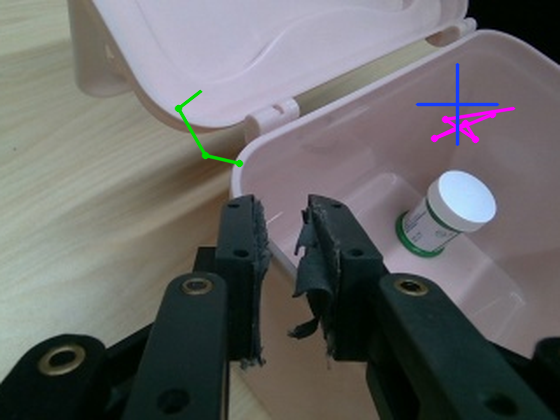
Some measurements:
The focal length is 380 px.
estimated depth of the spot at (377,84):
0.172 m
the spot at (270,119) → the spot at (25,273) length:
0.173 m
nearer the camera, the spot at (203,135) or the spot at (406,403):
the spot at (406,403)
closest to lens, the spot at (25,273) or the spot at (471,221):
the spot at (25,273)
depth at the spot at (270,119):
0.120 m
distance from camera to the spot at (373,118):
0.204 m
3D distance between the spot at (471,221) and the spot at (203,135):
0.194 m
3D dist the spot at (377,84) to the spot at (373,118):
0.034 m
